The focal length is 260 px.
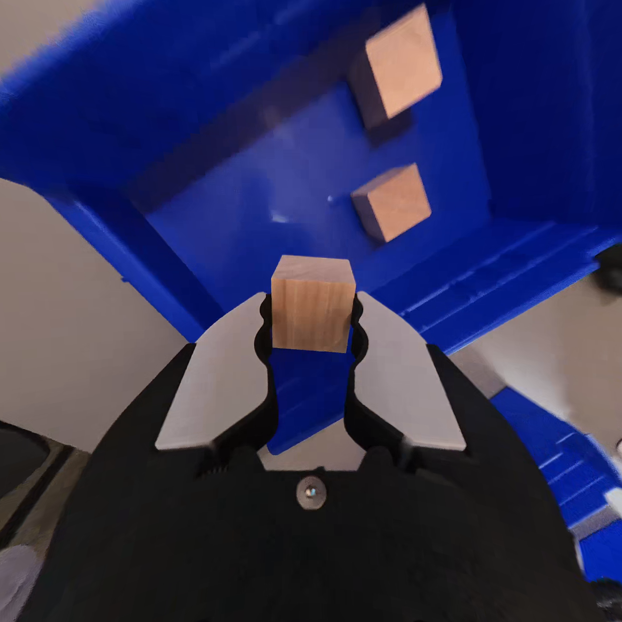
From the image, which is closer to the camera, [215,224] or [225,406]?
[225,406]

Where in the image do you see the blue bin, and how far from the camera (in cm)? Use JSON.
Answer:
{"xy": [189, 111], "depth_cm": 15.7}

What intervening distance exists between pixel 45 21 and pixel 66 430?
0.320m

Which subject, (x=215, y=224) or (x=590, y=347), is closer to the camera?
(x=215, y=224)

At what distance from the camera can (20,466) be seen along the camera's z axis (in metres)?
0.312

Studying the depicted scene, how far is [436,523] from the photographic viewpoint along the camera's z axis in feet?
0.150

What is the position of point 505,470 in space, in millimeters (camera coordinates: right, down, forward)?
(42, 35, 57)

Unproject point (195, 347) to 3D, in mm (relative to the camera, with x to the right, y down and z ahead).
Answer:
(-40, 13, 91)

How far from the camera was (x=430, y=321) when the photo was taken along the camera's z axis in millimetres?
192

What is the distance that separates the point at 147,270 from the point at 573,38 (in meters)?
0.272

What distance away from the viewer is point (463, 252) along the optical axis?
229mm

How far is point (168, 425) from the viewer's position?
6.6 cm

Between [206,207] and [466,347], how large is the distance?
34.4cm

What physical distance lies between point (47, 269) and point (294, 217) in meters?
0.196

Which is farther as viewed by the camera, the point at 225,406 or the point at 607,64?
the point at 607,64

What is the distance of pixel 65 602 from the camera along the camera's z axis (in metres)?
0.038

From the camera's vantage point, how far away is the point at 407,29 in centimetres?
14.9

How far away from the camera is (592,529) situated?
26.53 inches

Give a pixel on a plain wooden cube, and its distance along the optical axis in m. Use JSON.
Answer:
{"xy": [312, 310], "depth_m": 0.124}
